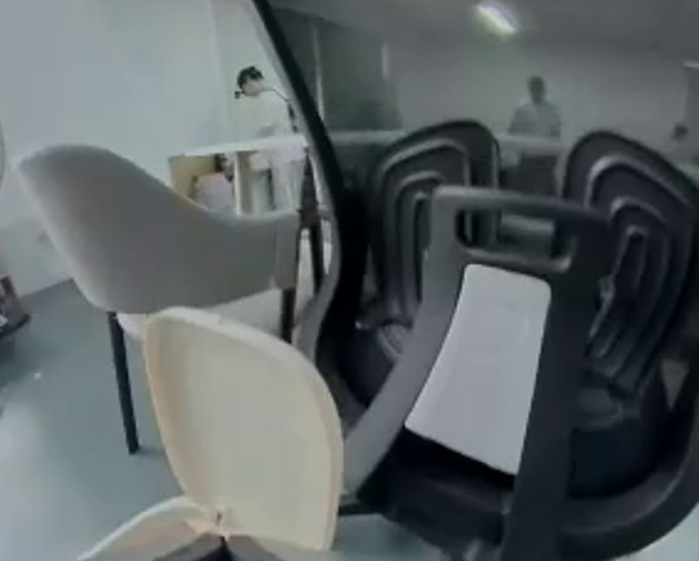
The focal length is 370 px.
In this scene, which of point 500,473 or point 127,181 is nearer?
point 500,473

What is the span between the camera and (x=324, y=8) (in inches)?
11.82

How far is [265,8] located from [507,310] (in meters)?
0.32

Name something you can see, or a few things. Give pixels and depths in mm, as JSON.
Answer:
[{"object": "lid", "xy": [243, 421], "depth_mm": 259}]

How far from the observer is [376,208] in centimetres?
39.8

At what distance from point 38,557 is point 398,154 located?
100.1cm

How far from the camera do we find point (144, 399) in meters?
1.06

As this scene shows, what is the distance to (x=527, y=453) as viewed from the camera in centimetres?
28.9

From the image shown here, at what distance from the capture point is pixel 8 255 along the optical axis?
1.84 m

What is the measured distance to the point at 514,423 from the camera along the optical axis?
29.1cm

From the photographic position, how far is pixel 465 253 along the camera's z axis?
28.0 cm

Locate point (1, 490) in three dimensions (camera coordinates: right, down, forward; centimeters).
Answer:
(-90.2, 54.4, 60.2)

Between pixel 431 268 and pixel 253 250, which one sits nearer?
pixel 431 268

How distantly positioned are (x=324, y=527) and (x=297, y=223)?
0.45 metres

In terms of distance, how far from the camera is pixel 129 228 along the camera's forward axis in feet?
1.41

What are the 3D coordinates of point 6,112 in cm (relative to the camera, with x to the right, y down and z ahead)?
(-214.4, -127.5, 177.3)

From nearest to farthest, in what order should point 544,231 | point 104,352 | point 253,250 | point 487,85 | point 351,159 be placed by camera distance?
point 544,231, point 487,85, point 351,159, point 253,250, point 104,352

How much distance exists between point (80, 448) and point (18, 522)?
0.29 metres
